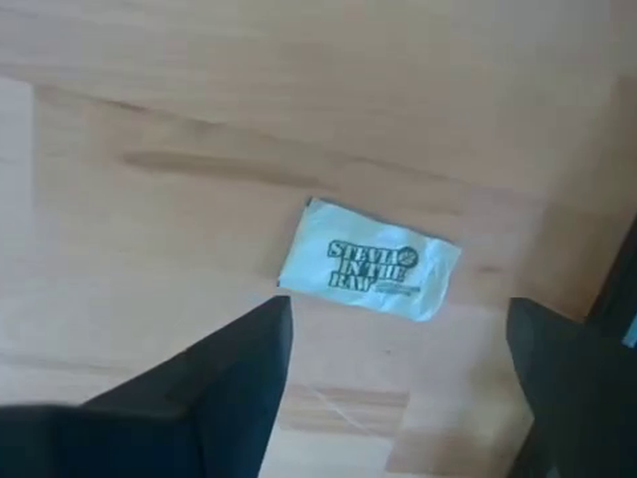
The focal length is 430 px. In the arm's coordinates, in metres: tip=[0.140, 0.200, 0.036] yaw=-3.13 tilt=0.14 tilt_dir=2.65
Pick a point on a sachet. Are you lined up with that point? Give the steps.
Sachet: pixel (368, 278)
Spot straight below the gripper: (382, 245)
Offset right in the image ≈ -0.005 m
Offset up in the image ≈ -0.012 m
Image right, in the arm's axes = (cos(yaw), sin(yaw)) = (cos(-3.13), sin(-3.13)) = (-1.000, -0.012)
Image up, in the arm's axes = (-sin(yaw), cos(yaw)) = (0.012, -1.000)
Move = offset right × image right + offset up × image up = -0.005 × (-1.000, -0.012) + (-0.012) × (0.012, -1.000) = (0.005, 0.012) m
New position = tip + move = (0.140, 0.200) + (0.005, 0.012) = (0.145, 0.212) m
Length of the move = √(0.005² + 0.012²) = 0.013 m
Lined up (within 0.02 m)? 0.013 < 0.02, so yes
